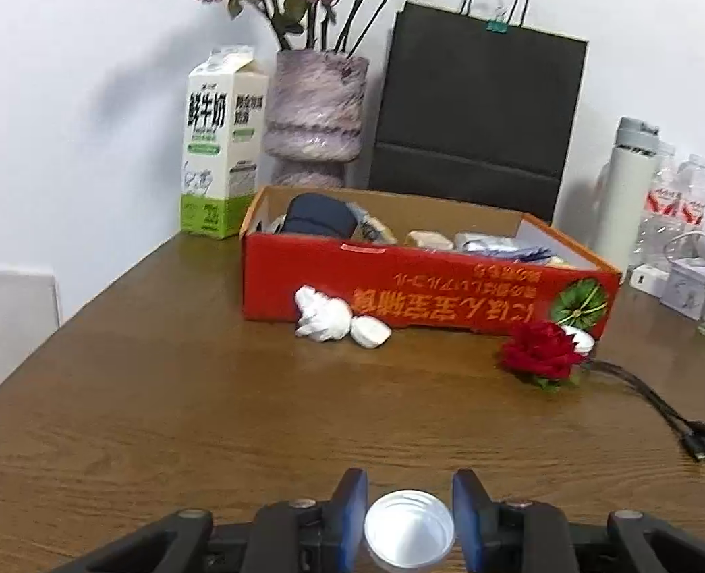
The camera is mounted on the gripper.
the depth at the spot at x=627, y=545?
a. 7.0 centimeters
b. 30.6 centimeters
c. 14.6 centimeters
a
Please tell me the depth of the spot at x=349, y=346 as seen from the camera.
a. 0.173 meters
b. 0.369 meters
b
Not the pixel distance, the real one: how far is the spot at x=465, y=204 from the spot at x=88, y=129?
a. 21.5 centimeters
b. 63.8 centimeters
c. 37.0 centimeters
b
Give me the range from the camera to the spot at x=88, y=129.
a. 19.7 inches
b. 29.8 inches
b
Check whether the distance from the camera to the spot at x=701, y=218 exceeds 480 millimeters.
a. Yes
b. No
a
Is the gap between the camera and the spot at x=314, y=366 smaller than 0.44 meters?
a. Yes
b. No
a
